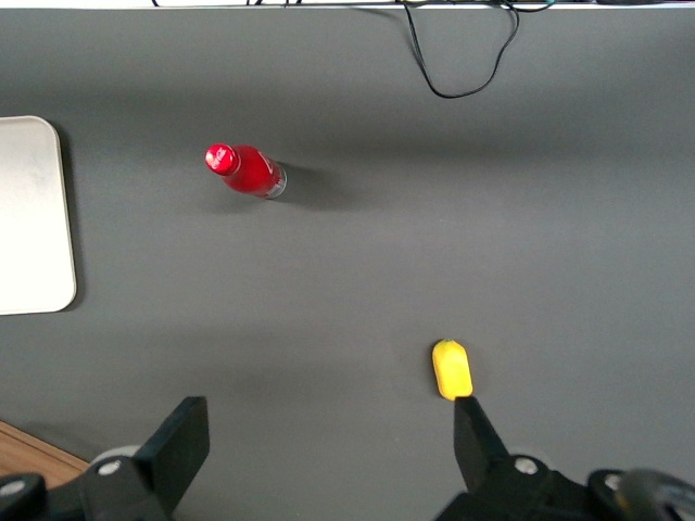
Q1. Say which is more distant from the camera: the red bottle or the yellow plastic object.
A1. the yellow plastic object

